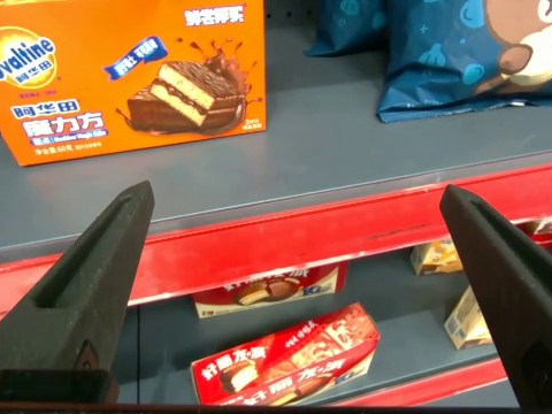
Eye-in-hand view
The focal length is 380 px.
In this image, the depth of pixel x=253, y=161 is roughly 26.6 cm.
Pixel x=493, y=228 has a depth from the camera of 10.3 cm.
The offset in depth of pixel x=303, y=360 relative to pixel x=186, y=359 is -11.2 cm.
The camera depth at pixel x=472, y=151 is 27.0 cm.
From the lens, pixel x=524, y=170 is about 26.3 cm away.
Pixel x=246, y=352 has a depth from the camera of 49.1 cm.
